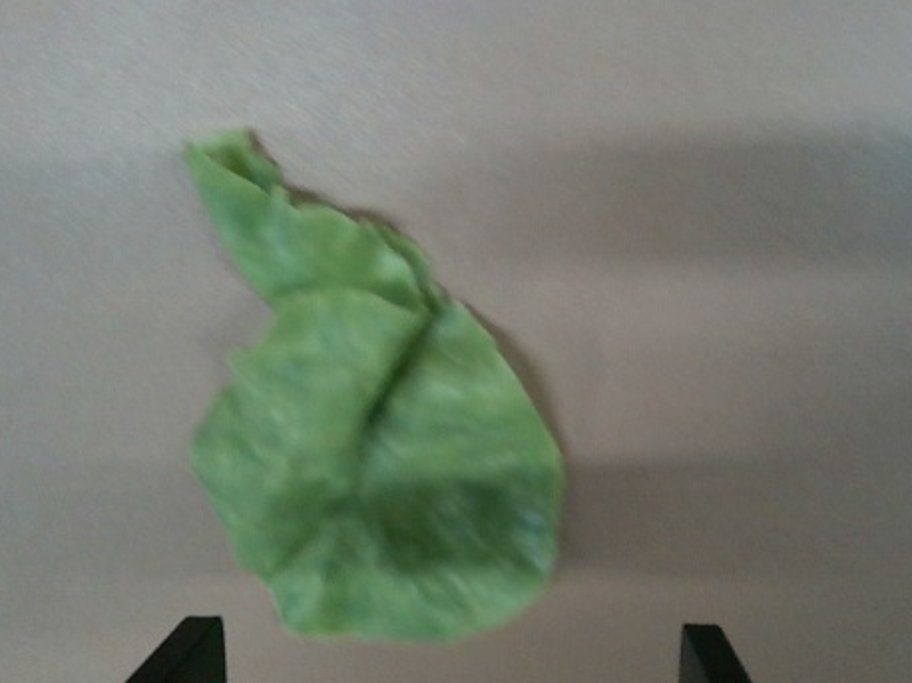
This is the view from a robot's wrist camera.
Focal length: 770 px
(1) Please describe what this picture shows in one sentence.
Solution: The picture shows a green, leaf-like item resembling lettuce on a plain greyish-brown surface, with two dark gripper tips visible at the bottom edge.
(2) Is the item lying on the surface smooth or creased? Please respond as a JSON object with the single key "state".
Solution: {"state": "creased"}
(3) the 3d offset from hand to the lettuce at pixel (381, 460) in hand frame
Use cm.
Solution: Move 2.3 centimeters left, 3.2 centimeters up and 5.2 centimeters forward.
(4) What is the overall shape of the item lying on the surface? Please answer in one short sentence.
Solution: It is irregular, with a broad, rounded lower part and a narrower upper end.
